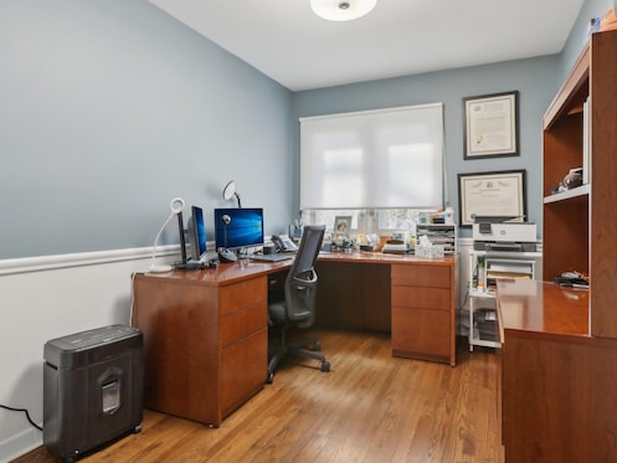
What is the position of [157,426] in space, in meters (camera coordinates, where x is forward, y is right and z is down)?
(2.00, -0.80, 1.04)

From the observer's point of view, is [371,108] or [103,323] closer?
[103,323]

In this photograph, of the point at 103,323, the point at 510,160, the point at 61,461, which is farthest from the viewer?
the point at 510,160

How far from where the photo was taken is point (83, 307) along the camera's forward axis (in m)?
2.04

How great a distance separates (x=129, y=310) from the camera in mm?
2256

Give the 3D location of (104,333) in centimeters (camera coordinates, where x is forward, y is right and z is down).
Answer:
(191, -102, 52)

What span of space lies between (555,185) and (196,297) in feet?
6.13

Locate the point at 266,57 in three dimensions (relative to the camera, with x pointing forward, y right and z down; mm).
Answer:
(3138, -358, -1527)

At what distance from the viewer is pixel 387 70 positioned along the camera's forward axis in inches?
130

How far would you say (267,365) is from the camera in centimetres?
243

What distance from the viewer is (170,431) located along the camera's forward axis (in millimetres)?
1945

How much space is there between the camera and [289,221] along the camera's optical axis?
3987 millimetres

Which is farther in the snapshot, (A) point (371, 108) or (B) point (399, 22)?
(A) point (371, 108)

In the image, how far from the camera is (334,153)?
147 inches

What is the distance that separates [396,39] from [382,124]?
894 mm

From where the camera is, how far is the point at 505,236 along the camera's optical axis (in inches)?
106

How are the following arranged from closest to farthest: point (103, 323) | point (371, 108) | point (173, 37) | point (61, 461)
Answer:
1. point (61, 461)
2. point (103, 323)
3. point (173, 37)
4. point (371, 108)

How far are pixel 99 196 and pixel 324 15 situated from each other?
1610mm

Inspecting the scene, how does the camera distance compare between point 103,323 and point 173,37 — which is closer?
point 103,323

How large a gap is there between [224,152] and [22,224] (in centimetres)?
151

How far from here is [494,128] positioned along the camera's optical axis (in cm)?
308

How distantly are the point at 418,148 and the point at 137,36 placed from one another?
95.2 inches

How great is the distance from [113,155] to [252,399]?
1683mm
